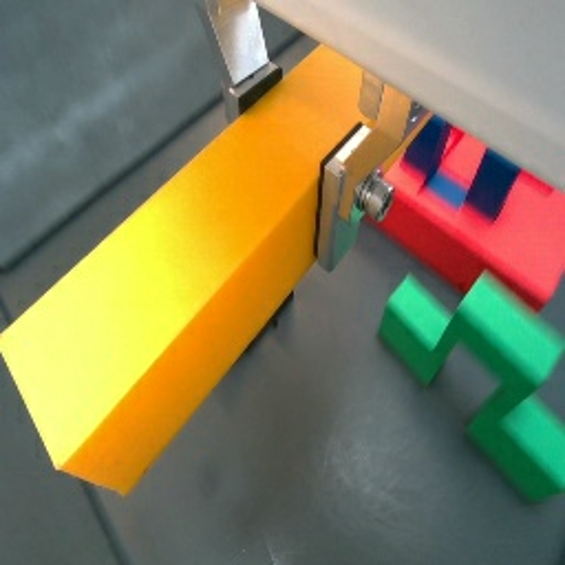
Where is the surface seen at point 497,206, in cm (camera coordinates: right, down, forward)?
(20.7, -5.3, 31.9)

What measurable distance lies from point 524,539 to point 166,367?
309mm

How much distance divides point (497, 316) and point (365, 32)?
0.23 metres

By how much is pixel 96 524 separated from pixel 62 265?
233 millimetres

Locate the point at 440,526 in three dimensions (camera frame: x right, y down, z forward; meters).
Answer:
(0.132, 0.147, 0.274)

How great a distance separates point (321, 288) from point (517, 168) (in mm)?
195

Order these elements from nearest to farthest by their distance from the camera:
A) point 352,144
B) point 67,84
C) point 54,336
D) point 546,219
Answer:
point 54,336
point 352,144
point 546,219
point 67,84

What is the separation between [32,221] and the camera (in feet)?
1.38

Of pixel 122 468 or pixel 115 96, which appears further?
pixel 115 96

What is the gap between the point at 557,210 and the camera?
332 mm

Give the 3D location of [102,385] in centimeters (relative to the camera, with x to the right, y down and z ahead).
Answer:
(-4.9, 2.2, 9.6)

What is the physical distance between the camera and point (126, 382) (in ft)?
0.32

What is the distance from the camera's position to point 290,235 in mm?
128

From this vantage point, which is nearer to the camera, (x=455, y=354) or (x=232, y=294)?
(x=232, y=294)

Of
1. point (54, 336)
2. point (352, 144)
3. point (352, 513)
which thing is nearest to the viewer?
point (54, 336)

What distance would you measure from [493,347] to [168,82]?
467mm

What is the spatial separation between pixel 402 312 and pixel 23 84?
0.47m

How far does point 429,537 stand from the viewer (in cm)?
27.1

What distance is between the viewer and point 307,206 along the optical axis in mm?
129

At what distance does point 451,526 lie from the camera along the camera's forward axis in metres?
0.27

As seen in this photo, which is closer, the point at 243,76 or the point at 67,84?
the point at 243,76

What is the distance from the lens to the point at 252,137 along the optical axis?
136mm

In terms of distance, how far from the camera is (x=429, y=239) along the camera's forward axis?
356 mm
